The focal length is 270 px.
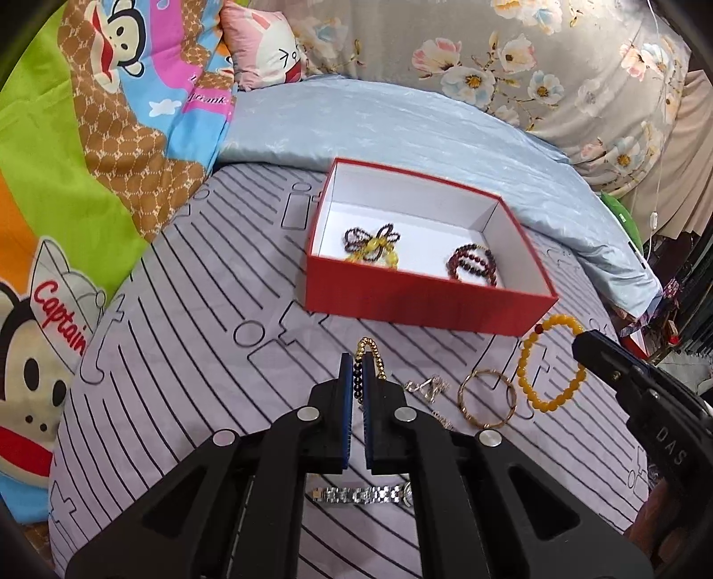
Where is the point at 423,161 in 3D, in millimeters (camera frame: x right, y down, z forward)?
(113, -218, 421)

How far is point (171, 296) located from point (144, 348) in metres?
0.057

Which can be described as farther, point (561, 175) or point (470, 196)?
point (561, 175)

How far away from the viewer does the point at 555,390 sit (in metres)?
0.217

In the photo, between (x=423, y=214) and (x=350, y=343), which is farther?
(x=423, y=214)

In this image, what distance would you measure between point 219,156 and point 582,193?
1088 millimetres

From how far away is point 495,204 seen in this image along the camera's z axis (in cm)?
33.2

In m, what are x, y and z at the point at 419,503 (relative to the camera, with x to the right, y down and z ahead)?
(0.014, 0.049, 0.048)

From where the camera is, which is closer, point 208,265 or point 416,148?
point 208,265

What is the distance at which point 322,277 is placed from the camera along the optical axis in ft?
0.652

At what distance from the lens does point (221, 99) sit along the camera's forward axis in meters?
0.409

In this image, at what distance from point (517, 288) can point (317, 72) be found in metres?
1.112

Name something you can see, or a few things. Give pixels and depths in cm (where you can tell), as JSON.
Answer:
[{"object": "dark red bead bracelet", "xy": [474, 264]}, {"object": "gold bangle", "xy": [485, 396]}, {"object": "silver watch", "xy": [366, 495], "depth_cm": 14.6}, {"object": "gold bead chain", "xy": [370, 351]}, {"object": "open red box", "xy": [424, 307], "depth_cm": 22.0}]

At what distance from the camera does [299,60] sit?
2.454 ft

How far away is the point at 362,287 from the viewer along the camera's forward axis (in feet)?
0.673

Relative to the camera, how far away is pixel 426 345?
0.231 meters

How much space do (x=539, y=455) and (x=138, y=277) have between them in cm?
42.3

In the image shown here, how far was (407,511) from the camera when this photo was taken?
142mm
